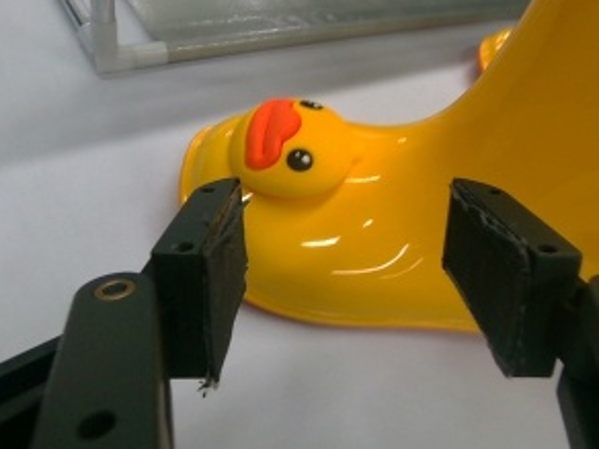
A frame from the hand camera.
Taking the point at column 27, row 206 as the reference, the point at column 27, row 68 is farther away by 0.037 meters.
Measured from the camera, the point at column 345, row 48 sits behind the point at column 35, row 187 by 0.109 meters.
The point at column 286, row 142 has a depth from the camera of 0.162 meters.
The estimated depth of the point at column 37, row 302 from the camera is 0.153 meters.
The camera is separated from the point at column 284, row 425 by 0.151 meters.
